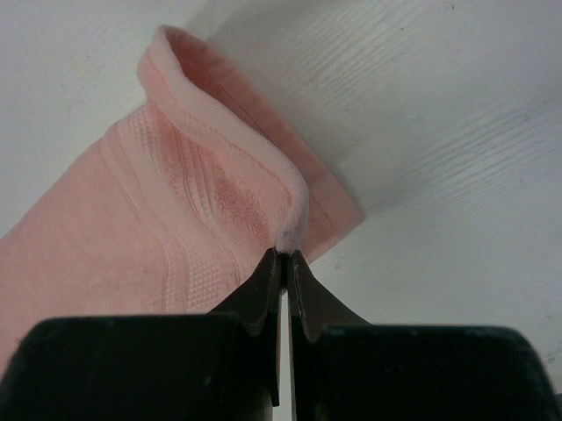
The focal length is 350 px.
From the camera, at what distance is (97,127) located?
0.864 ft

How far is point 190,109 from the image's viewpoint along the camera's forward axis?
7.09 inches

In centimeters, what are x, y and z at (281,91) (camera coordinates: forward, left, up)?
(21.5, 0.4, 7.8)

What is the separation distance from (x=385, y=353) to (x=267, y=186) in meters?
0.16

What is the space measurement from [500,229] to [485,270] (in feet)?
0.09

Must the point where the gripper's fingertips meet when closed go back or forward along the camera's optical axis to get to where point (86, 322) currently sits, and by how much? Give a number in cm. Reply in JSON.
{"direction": "back", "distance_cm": 11.6}

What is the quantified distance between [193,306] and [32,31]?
9.30 inches

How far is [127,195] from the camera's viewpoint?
0.25 metres

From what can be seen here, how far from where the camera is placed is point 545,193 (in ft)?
0.63

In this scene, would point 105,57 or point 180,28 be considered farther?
point 105,57

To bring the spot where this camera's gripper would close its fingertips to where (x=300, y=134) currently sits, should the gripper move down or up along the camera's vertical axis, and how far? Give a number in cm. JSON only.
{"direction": "up", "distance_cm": 7.0}

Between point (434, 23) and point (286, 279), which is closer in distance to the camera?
point (286, 279)

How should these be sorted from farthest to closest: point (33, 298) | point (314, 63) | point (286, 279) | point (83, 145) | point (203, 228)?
point (33, 298)
point (83, 145)
point (203, 228)
point (314, 63)
point (286, 279)

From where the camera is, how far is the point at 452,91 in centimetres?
18.9

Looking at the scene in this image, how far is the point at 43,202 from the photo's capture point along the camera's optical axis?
298mm

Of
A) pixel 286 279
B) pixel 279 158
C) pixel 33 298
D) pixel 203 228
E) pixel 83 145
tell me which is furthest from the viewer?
pixel 33 298

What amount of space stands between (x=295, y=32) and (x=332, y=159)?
7.8 cm

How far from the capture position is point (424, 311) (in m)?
0.24

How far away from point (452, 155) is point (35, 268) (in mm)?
362

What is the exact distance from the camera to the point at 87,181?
0.27 m

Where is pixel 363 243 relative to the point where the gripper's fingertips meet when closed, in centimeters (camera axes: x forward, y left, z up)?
(8.3, -5.2, -0.1)

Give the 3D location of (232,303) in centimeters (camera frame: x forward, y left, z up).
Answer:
(8.9, 1.4, -2.2)

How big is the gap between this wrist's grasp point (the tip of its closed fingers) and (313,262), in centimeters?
10.1

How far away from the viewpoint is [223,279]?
0.25 meters

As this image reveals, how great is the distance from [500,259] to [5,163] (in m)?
0.40

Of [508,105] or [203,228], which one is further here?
[203,228]

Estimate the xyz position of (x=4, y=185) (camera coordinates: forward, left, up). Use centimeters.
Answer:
(31.2, 25.9, 2.8)
